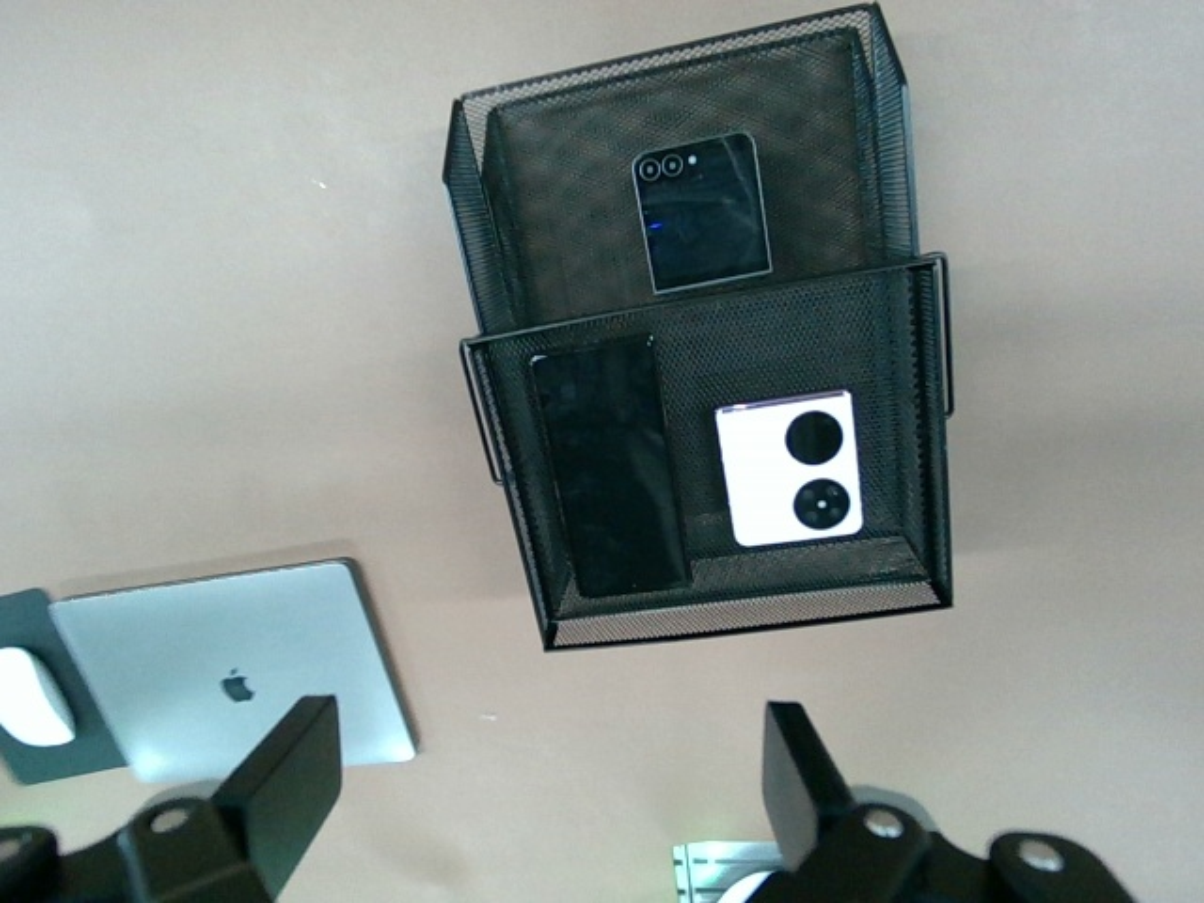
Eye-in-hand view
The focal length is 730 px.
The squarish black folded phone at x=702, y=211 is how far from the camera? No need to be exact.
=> 43 cm
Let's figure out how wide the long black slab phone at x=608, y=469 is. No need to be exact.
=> 7 cm
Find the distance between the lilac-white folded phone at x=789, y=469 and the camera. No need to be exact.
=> 41 cm
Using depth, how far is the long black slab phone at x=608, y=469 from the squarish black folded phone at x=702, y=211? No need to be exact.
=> 16 cm
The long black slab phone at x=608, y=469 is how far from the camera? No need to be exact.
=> 44 cm
